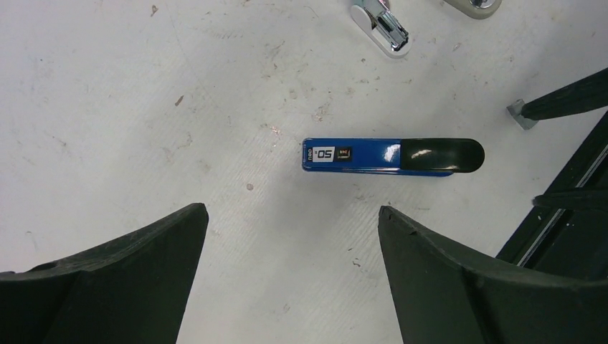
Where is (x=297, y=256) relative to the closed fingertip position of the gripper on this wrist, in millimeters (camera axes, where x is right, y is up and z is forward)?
(0, -63, 161)

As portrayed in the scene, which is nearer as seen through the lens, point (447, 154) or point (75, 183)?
point (447, 154)

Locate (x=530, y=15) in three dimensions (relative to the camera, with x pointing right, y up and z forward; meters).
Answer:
(0.223, 0.157, 0.299)

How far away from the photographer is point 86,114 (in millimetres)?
308

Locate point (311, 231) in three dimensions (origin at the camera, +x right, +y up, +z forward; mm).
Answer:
(9, -56, 309)

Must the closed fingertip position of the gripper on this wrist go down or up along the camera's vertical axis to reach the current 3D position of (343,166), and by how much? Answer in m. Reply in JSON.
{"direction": "up", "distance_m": 0.025}

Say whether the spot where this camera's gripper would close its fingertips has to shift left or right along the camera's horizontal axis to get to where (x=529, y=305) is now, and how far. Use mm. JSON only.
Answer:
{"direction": "right", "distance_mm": 42}

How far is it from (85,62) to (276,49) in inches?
7.52

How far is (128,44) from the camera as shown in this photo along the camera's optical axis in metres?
0.305

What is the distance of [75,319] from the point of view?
0.064m

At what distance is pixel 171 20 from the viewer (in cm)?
30.4

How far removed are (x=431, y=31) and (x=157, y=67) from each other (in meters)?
0.272

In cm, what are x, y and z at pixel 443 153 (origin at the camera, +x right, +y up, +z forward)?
(11.1, 1.7, 24.3)

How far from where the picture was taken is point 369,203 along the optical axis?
0.308m

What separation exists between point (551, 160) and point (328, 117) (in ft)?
0.739

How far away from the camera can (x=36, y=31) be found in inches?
12.02

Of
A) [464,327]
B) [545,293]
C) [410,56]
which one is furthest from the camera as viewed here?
[410,56]

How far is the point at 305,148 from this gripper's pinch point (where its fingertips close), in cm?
13.4

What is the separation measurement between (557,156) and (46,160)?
0.511 metres

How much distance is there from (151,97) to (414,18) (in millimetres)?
270

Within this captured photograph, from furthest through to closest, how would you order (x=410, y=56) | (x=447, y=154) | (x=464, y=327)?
(x=410, y=56), (x=447, y=154), (x=464, y=327)

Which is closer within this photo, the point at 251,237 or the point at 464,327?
the point at 464,327

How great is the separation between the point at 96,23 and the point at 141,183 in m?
0.166

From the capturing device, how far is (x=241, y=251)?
0.310 metres

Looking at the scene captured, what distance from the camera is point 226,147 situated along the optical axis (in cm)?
30.7

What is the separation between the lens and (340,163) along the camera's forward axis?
10.46 inches

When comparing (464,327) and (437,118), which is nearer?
(464,327)
